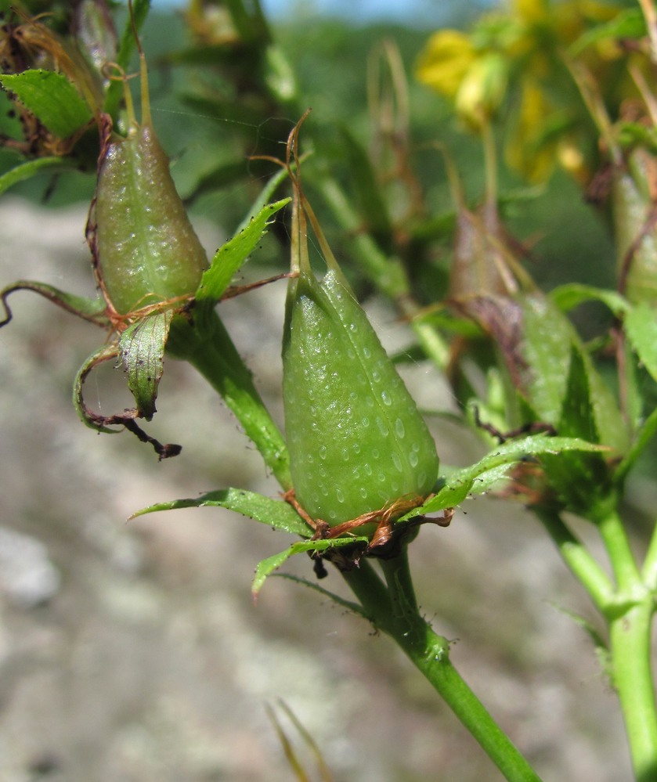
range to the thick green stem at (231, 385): 0.042 m
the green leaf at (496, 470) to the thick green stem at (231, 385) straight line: 0.010 m
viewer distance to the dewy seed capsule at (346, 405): 0.038 m
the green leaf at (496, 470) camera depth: 0.039 m
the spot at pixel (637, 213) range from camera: 0.051 m
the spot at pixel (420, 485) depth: 0.039 m
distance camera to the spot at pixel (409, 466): 0.039 m
